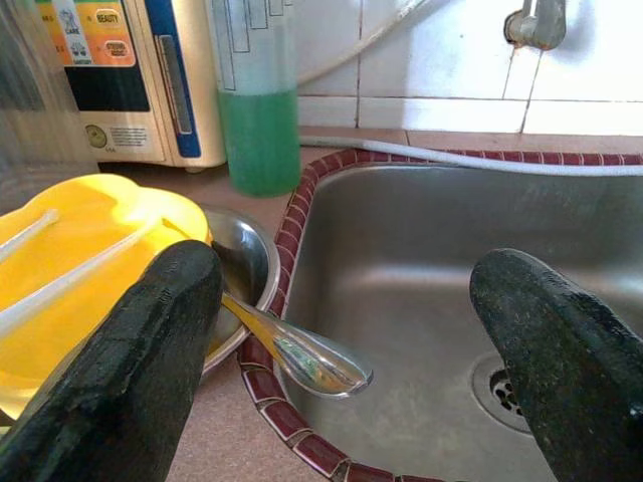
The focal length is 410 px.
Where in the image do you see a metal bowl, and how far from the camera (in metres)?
(245, 256), 0.225 metres

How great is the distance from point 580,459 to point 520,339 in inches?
0.87

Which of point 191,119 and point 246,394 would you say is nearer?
point 246,394

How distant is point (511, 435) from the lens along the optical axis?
1.062 feet

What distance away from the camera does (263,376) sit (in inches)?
7.20

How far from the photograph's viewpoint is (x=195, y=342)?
0.083 m

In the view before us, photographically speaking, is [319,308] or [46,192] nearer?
[46,192]

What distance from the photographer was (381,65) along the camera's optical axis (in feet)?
1.434

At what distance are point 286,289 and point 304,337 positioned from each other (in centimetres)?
10.2

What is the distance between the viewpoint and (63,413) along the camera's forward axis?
5.3 cm

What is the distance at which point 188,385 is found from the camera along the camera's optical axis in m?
0.080

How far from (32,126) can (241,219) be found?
14.9 cm

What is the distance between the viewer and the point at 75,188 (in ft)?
0.711

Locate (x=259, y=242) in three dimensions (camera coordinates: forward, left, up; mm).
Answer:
(220, 35, 0)

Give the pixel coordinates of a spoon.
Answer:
(300, 355)

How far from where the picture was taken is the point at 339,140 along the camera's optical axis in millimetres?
415

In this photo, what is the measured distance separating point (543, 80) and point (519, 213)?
14.8 cm

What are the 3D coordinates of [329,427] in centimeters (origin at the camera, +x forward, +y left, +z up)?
(30.8, -0.4, -14.2)

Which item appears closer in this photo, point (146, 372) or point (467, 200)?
point (146, 372)
